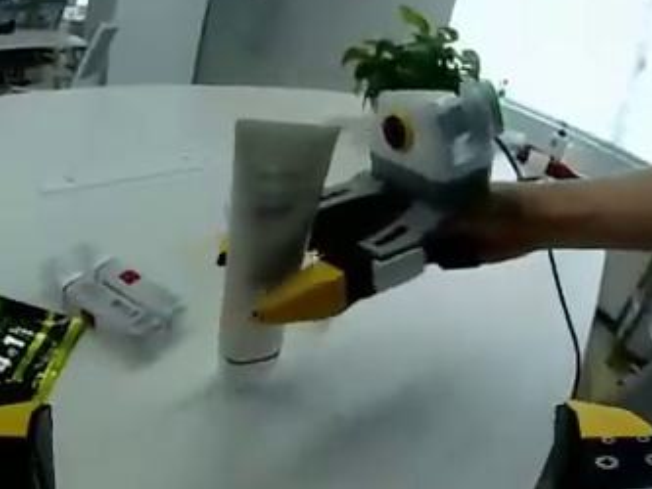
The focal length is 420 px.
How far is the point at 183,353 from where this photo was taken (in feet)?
0.961

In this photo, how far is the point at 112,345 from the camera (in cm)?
27.7

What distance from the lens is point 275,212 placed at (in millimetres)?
212

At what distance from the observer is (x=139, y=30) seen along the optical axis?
2.401 meters

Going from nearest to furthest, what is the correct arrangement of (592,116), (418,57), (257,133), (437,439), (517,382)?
(257,133) → (437,439) → (517,382) → (418,57) → (592,116)

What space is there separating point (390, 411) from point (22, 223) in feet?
1.347

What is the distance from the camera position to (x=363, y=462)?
0.249 meters

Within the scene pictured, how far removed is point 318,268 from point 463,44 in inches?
102.14

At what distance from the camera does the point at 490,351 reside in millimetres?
385

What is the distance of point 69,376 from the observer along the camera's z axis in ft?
0.783

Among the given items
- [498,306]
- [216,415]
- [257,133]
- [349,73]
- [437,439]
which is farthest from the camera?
[349,73]

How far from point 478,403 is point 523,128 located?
2.269 m

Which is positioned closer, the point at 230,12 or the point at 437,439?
the point at 437,439

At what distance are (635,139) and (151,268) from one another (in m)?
2.466

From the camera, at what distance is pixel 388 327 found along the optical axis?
0.385 meters

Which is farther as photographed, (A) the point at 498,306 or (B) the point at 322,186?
(A) the point at 498,306

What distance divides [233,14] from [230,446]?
3.914m

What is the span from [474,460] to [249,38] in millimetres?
3718

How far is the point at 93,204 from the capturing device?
0.438m

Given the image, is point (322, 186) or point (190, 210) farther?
point (190, 210)

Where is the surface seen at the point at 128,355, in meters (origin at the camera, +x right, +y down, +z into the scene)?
(-0.145, 0.084, 0.274)

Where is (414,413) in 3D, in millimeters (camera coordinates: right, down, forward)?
(69, 131, 297)

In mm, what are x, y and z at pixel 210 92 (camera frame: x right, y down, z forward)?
(-333, -438, 1110)
